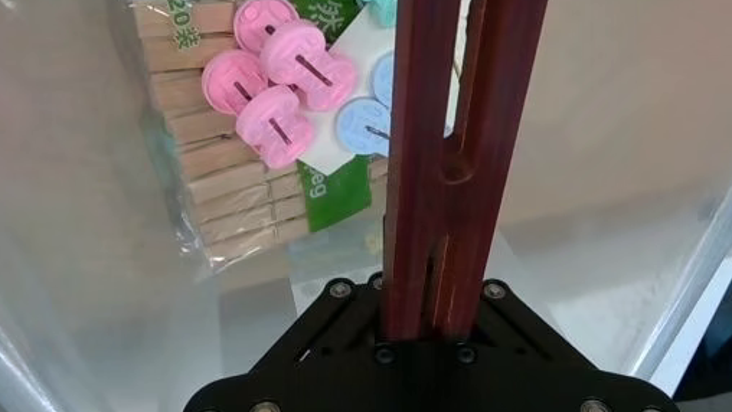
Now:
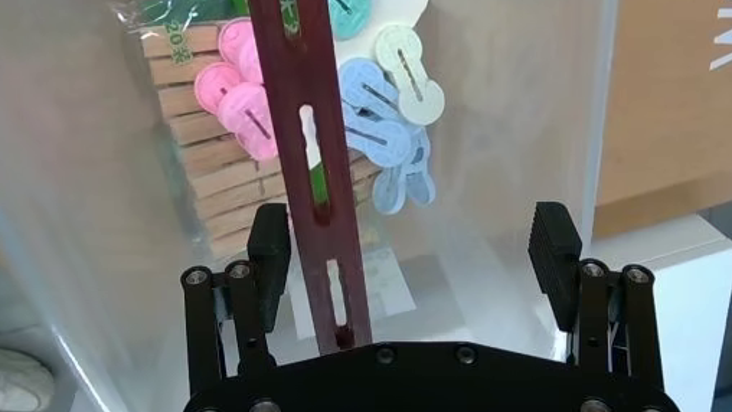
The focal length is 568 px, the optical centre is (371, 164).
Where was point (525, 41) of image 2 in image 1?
[574, 32]
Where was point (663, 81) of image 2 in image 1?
[704, 83]
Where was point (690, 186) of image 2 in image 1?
[703, 187]
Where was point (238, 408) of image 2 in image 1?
on the gripper
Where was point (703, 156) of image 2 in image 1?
[723, 159]
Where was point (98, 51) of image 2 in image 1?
[75, 19]
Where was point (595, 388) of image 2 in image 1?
on the gripper
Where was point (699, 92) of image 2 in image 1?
out of view
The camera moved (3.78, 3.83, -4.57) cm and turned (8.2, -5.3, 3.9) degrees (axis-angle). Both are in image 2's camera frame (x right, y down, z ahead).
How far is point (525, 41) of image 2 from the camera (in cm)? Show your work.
In image 1: (574, 32)
Lens distortion: small
Without the rotation = (574, 32) rotated by (-8.2, 5.3, -3.9) degrees = (623, 97)
Disparity in x = 623 - 525 = 98 px
Pixels from centre = 623 - 371 = 252 px
Depth = (focal length * move right - pixels from centre * move ahead) / disparity = (568 * 3.78 - 252 * (-4.57)) / 98 = (2147.04 - (-1151.64)) / 98 = 3298.68 / 98 = 33.7 cm
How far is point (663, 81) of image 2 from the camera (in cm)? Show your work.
In image 1: (704, 83)
Lens distortion: small
Without the rotation = (704, 83) rotated by (-8.2, 5.3, -3.9) degrees = (770, 137)
Disparity in x = 770 - 663 = 107 px
Pixels from centre = 770 - 371 = 399 px
Depth = (focal length * move right - pixels from centre * move ahead) / disparity = (568 * 3.78 - 399 * (-4.57)) / 107 = (2147.04 - (-1823.43)) / 107 = 3970.47 / 107 = 37.1 cm
